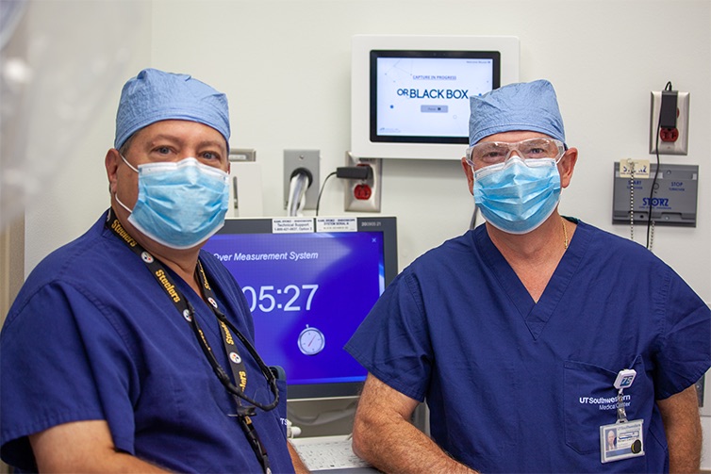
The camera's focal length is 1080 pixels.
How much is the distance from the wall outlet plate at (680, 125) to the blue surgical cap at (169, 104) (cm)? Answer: Roughly 111.5cm.
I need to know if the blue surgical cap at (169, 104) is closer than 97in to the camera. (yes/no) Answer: Yes
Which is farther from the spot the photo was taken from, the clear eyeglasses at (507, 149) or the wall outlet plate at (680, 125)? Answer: The more distant is the wall outlet plate.
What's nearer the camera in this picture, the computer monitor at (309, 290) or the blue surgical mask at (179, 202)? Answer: The blue surgical mask is in front.
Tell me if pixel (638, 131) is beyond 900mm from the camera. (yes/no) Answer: Yes
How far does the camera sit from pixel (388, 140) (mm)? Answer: Its depth is about 2134mm.
